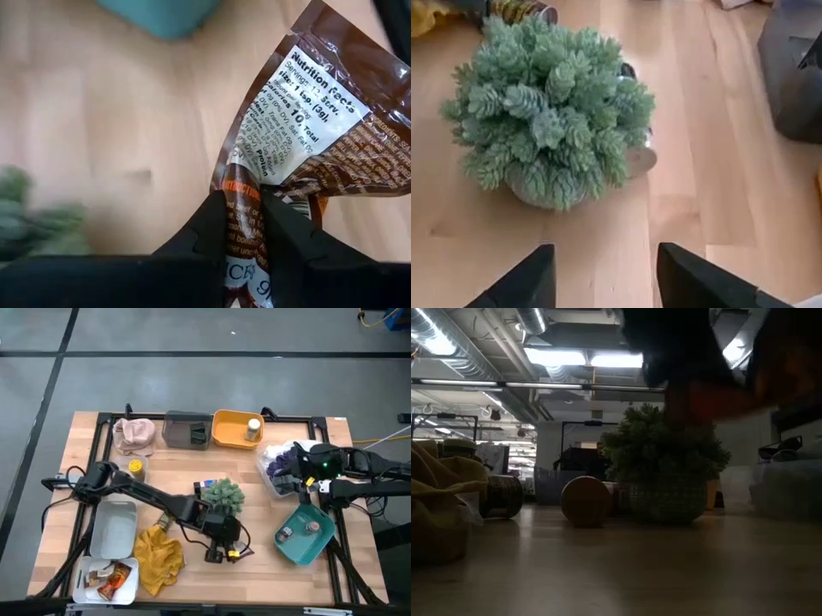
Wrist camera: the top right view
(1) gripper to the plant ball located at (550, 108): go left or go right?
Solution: left
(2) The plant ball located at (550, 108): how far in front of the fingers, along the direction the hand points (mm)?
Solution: 147 mm
